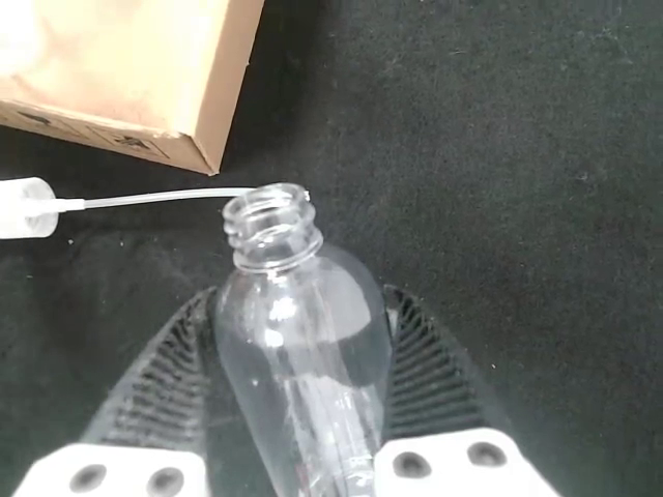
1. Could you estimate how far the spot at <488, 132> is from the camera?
20.0 cm.
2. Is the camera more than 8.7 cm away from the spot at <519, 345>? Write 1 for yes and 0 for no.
1
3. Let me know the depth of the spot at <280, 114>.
20.0 cm.
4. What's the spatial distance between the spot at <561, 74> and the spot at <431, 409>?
17.6 cm.
